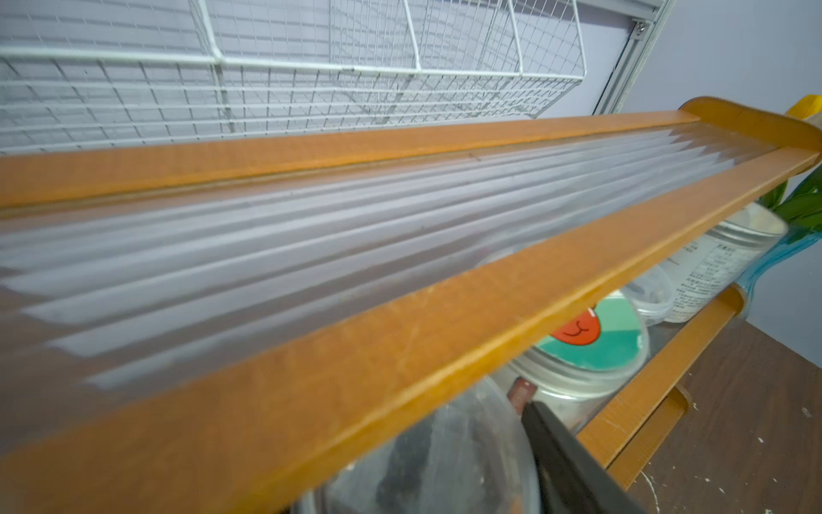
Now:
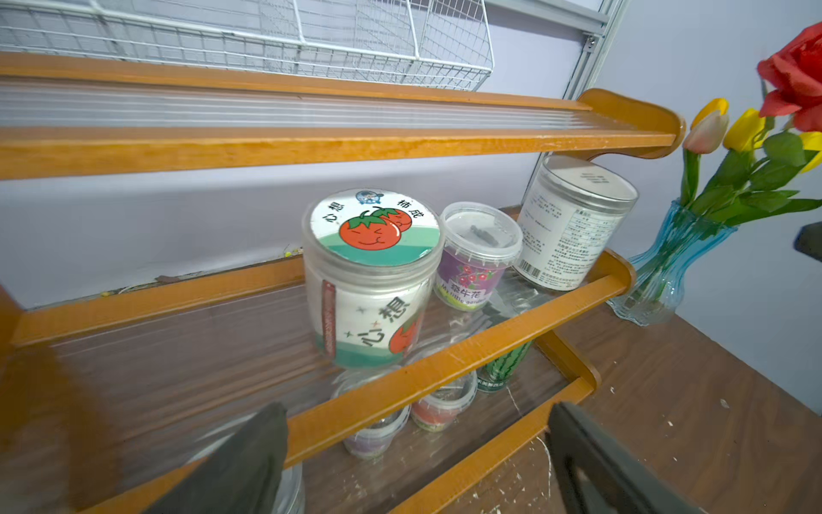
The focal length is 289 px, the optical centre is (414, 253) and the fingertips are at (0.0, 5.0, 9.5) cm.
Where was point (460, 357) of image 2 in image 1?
[617, 424]
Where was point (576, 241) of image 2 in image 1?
[710, 276]
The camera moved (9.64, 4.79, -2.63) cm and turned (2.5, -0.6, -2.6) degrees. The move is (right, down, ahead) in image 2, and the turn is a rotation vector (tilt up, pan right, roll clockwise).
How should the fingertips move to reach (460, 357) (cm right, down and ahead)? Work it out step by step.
Same point in image 1: (617, 424)
Lens distortion: small
Without the rotation = (617, 424) rotated by (-2.5, 0.6, 2.6) degrees = (619, 452)
Disparity in x = 619 − 460 = 159 px
Pixels from centre = 619 − 414 = 205 px
Depth = (focal length × move right − pixels from centre × move ahead) / disparity = (289 × 9.64 − 205 × (-2.63)) / 159 = (2785.96 − (-539.15)) / 159 = 3325.11 / 159 = 20.9 cm
Right of the camera ≈ 3.3 cm
Down from the camera ≈ 7.0 cm
Offset = (right, down, depth) − fingertips = (3.3, 7.0, 20.9) − (0.0, 5.0, 9.5) = (3.3, 2.0, 11.4) cm
Between the fingers? no
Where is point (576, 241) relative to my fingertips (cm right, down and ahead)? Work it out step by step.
Same point in image 1: (710, 276)
Lens distortion: small
Without the rotation = (710, 276) rotated by (-2.5, 0.6, 2.6) degrees = (716, 303)
Disparity in x = 716 − 576 = 140 px
Pixels from centre = 716 − 414 = 302 px
Depth = (focal length × move right − pixels from centre × move ahead) / disparity = (289 × 9.64 − 302 × (-2.63)) / 140 = (2785.96 − (-794.26)) / 140 = 3580.22 / 140 = 25.6 cm
Right of the camera = (x − centre x) × depth / focal length = (576 − 414) × 25.6 / 289 = 14.4 cm
Down from the camera = (y − centre y) × depth / focal length = (241 − 253) × 25.6 / 289 = -1.1 cm
Offset = (right, down, depth) − fingertips = (14.4, -1.1, 25.6) − (0.0, 5.0, 9.5) = (14.4, -6.1, 16.1) cm
Between the fingers? no
